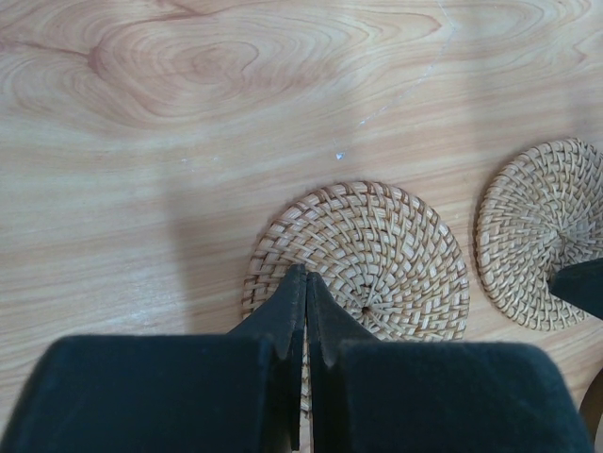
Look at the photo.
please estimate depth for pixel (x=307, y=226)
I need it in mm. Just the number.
153
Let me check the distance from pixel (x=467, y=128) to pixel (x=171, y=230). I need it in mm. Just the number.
144
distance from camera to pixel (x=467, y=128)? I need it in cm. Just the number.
17.7
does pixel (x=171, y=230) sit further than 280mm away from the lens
No
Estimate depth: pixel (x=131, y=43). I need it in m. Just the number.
0.137
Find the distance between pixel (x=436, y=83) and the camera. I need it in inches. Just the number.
6.8
